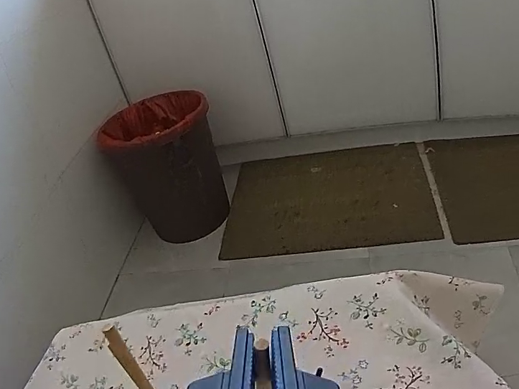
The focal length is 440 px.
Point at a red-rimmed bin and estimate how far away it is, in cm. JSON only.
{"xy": [161, 148], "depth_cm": 87.1}
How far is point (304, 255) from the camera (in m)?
0.932
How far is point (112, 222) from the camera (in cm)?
102.1
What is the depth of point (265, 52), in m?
0.988
